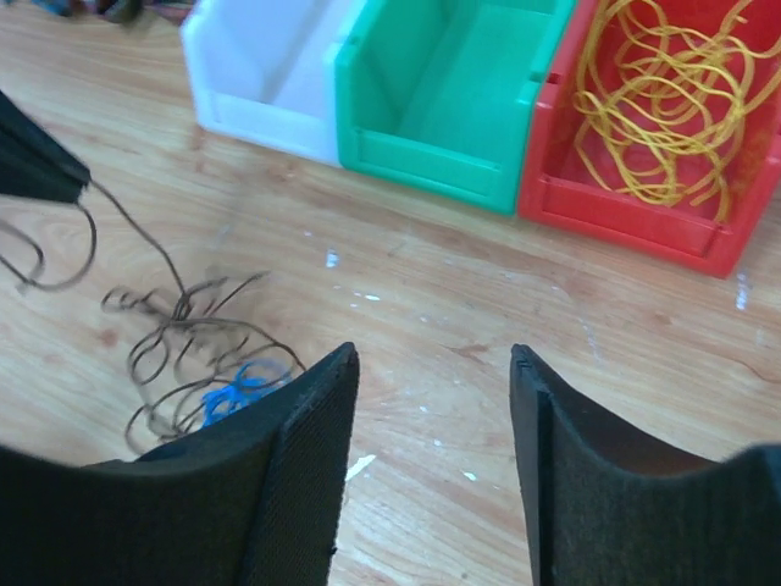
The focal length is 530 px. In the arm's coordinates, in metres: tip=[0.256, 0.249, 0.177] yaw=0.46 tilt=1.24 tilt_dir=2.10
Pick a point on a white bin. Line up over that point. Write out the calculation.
White bin: at (261, 43)
Spot straight below the gripper: (503, 424)
Error right in the picture ≈ -0.170 m
Error up in the picture ≈ 0.276 m
Picture right, in the arm's axes = (cos(yaw), sin(yaw)) = (cos(0.46), sin(0.46)) = (0.896, 0.444)
Picture up, in the arm's axes = (-sin(yaw), cos(yaw)) = (-0.444, 0.896)
Move = error right · picture right + error up · picture up = -0.170 · (0.896, 0.444) + 0.276 · (-0.444, 0.896) = (-0.275, 0.172) m
Goal = tip + move = (0.256, 0.249) + (-0.275, 0.172) = (-0.019, 0.421) m
Distance to move = √((-0.275)² + 0.172²) = 0.324 m
Lined up already (within 0.02 m)? 0.324 ≥ 0.02, so no
